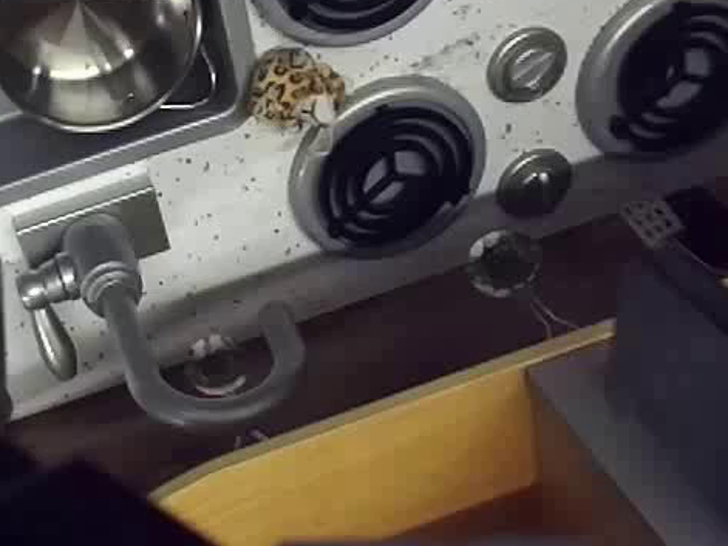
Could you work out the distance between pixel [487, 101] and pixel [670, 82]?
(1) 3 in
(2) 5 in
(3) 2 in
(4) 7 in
(2) 5 in
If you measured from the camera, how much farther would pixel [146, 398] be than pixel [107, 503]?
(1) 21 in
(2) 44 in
(1) 21 in
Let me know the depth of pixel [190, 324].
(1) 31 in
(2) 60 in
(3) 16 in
(1) 31 in
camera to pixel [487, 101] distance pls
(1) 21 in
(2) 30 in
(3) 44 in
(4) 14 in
(2) 30 in
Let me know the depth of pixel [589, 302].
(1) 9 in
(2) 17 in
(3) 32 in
(3) 32 in
